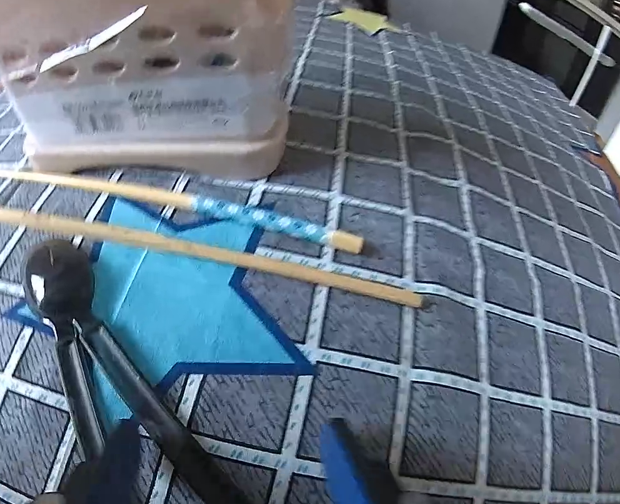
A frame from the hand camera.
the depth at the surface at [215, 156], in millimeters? 182
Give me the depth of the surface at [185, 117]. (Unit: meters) 0.167
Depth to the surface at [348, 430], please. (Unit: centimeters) 10.2
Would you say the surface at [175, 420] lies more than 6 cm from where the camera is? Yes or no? yes
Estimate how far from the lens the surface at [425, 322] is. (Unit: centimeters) 15.8
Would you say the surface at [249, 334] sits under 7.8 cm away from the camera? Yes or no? no
